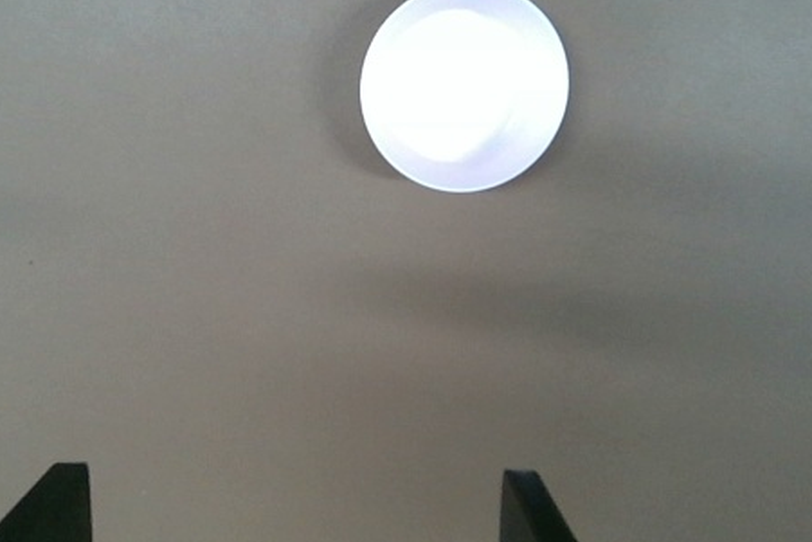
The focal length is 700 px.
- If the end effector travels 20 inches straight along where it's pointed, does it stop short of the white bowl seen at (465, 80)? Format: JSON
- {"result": false}
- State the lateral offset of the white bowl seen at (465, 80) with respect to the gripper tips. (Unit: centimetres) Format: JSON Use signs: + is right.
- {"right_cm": 8.8}
